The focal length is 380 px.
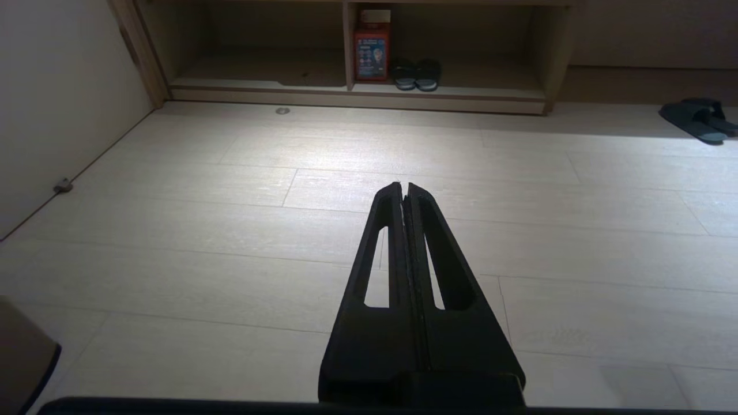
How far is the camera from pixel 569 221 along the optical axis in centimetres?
107.4

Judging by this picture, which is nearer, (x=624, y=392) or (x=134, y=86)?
(x=624, y=392)

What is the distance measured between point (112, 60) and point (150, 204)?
0.637 meters

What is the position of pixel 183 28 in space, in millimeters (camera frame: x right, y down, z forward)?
(-840, -813, 1664)

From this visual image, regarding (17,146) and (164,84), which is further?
(164,84)

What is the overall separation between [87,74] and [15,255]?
64.6 centimetres

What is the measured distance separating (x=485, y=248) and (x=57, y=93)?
1398mm

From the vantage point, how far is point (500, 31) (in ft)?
5.837

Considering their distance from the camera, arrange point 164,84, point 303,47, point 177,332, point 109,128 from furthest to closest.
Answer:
point 303,47, point 164,84, point 109,128, point 177,332

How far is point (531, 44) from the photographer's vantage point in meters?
1.684

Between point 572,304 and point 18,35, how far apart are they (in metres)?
1.654

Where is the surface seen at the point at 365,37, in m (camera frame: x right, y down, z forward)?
(-0.022, -0.692, 1.500)

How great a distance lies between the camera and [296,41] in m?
1.907

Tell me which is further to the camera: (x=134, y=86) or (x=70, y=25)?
(x=134, y=86)

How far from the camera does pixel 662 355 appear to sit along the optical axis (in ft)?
2.538

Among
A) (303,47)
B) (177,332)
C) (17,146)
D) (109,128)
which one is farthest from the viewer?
(303,47)

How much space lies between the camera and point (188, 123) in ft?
4.950

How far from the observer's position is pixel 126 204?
114.8 cm

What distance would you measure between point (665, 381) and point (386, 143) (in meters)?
1.025

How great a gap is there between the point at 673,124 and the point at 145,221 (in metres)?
1.928

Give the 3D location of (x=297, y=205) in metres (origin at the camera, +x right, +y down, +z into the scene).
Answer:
(-0.220, -0.015, 1.134)

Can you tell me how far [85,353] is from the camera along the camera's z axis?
0.798 meters

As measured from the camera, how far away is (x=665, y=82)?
5.654 feet
